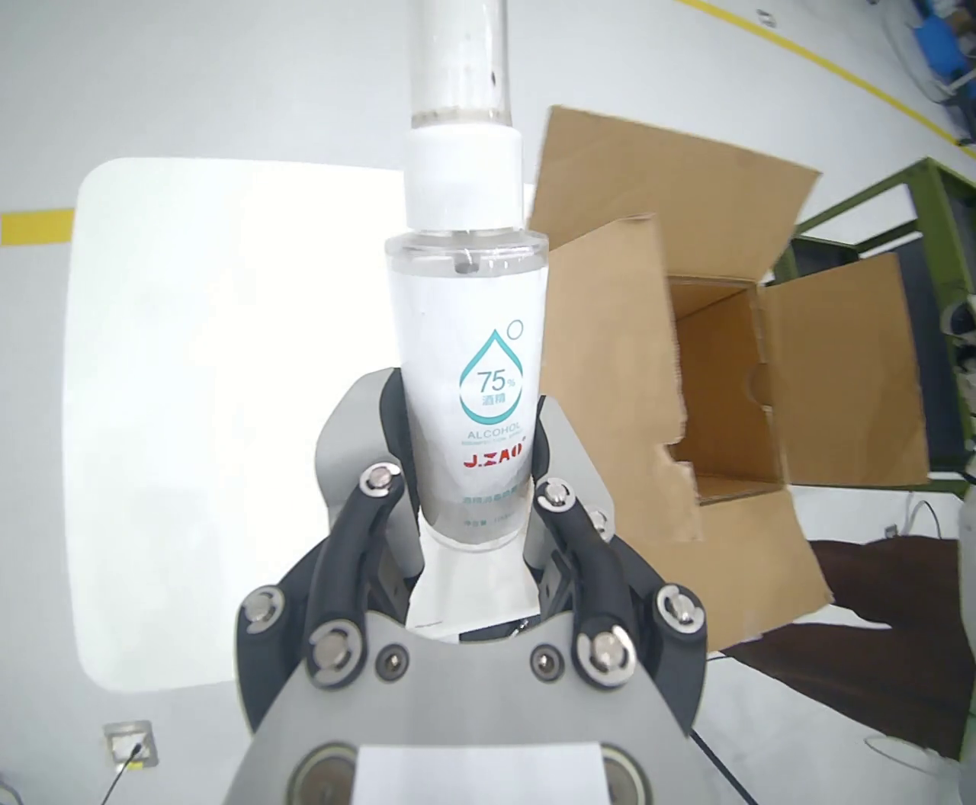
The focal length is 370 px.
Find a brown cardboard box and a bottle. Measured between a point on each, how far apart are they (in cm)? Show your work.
Brown cardboard box: pixel (703, 389), depth: about 45.6 cm
Bottle: pixel (469, 275), depth: about 8.0 cm
Offset across the image: about 29.3 cm
Depth offset = 45.6 - 8.0 = 37.6 cm
Distance = sqrt(offset across the image^2 + depth offset^2) = sqrt(29.3^2 + 37.6^2) = 47.7 cm
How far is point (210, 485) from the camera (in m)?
0.38
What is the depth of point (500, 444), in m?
0.10
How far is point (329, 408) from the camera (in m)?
0.42
